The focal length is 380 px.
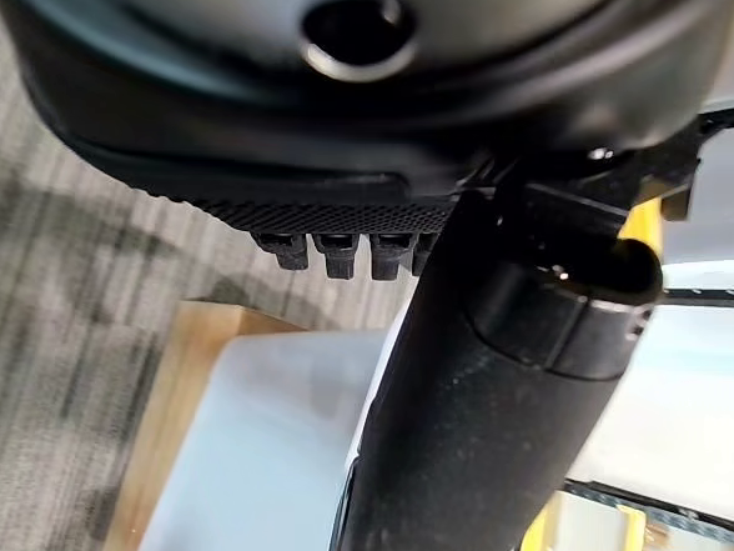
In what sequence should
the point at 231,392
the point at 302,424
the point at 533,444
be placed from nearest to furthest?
the point at 533,444
the point at 302,424
the point at 231,392

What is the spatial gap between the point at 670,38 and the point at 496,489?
0.075 meters

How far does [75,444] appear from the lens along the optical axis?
50.8 cm

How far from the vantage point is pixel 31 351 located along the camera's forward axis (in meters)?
0.478

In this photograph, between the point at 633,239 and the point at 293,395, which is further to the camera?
the point at 293,395

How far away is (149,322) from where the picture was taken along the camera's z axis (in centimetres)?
57.8

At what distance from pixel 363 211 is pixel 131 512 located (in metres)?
0.594

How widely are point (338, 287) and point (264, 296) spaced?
20.6 cm

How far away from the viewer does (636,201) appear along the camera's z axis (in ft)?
0.205

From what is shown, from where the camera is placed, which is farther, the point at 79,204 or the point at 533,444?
the point at 79,204

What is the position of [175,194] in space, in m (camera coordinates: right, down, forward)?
(-0.035, -0.015, 0.071)

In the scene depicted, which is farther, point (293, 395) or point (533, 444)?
point (293, 395)

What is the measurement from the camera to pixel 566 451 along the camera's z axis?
7.0 cm

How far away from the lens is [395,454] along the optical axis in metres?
0.078

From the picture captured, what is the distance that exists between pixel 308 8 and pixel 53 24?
29 mm

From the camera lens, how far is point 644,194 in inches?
2.46

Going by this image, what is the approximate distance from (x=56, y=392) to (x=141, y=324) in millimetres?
132

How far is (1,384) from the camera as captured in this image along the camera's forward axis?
1.494 ft

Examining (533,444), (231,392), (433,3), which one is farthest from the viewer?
(231,392)

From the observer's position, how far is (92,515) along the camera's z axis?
1.714 ft

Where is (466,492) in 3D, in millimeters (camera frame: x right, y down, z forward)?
(20, 44, 74)

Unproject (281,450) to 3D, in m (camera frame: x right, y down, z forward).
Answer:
(-0.081, 0.165, 0.347)

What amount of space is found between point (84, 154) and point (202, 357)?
509 millimetres
